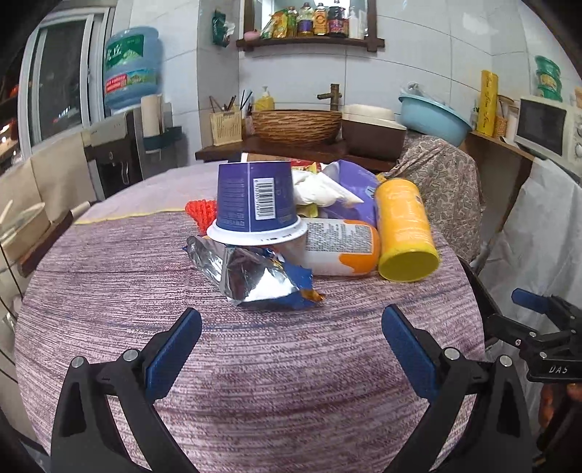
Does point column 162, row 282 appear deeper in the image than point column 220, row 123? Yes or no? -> no
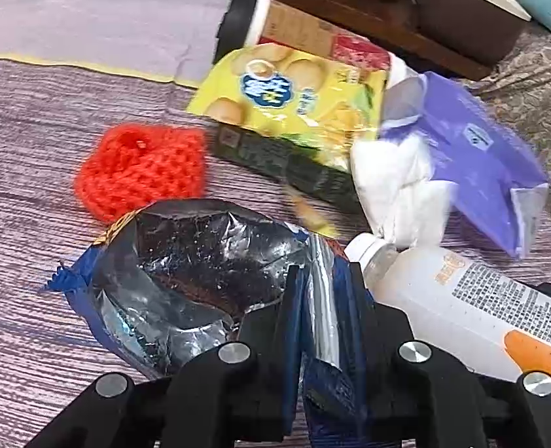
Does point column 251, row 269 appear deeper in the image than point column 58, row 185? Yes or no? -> no
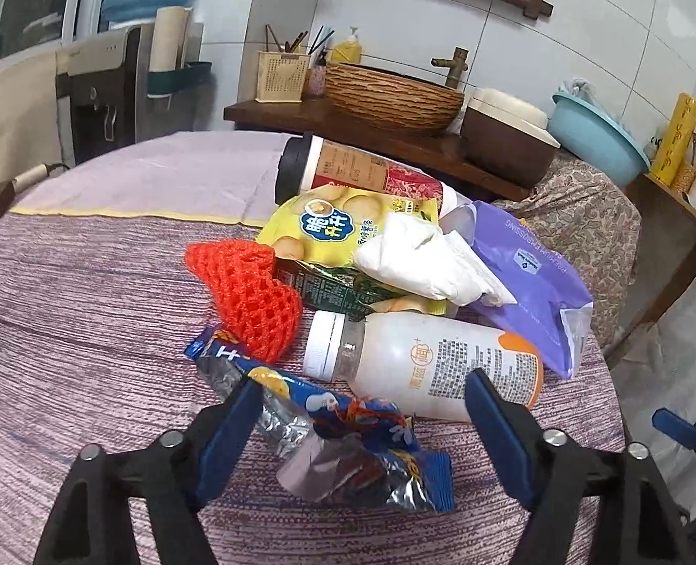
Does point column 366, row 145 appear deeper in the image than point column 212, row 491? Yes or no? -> yes
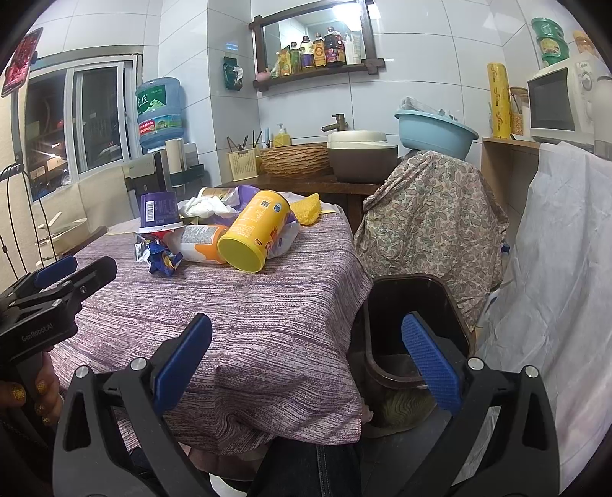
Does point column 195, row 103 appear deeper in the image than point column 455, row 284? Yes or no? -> yes
